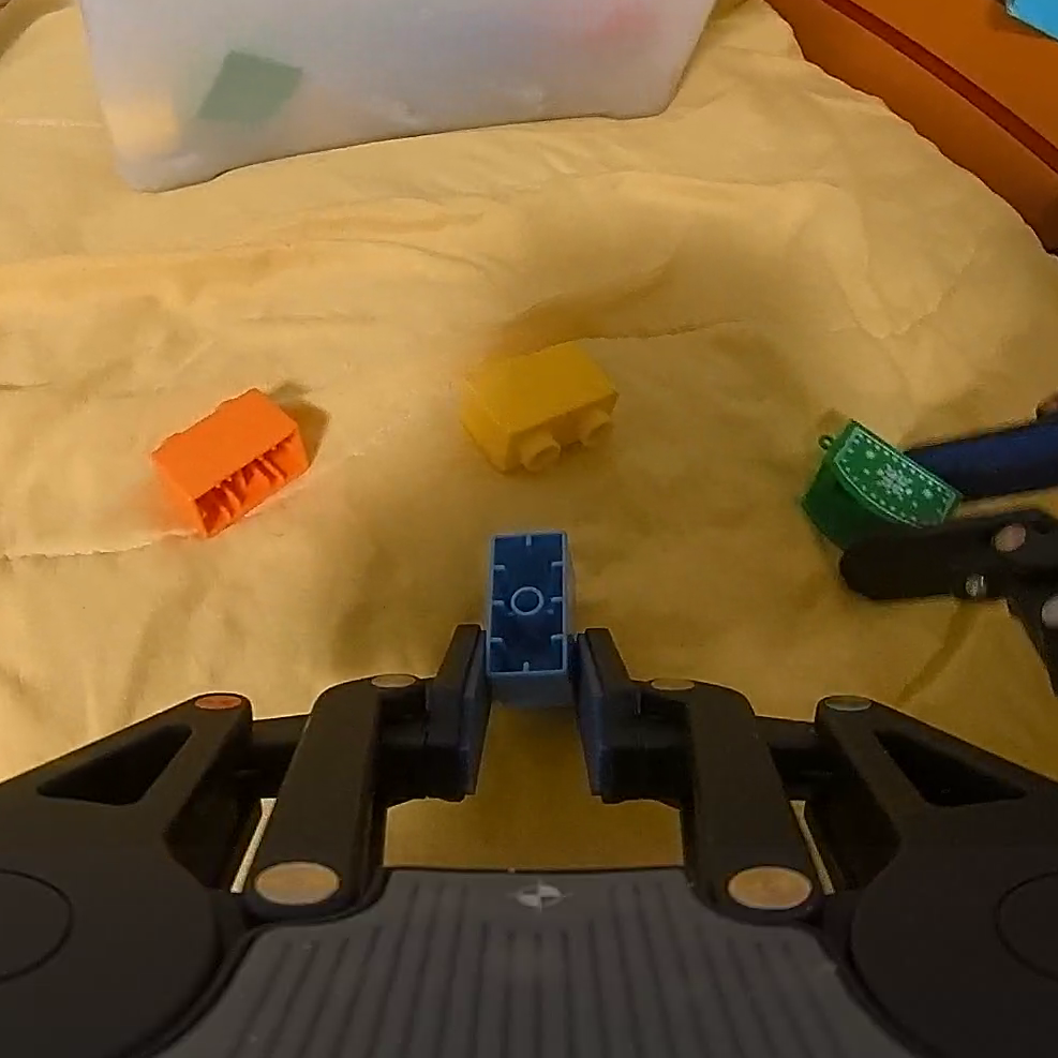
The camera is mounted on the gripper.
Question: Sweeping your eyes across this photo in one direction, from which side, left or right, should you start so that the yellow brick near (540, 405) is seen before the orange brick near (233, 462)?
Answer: right

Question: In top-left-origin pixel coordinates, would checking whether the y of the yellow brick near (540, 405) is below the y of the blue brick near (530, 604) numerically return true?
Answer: yes

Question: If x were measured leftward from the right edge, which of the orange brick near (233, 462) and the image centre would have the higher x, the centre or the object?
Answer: the object

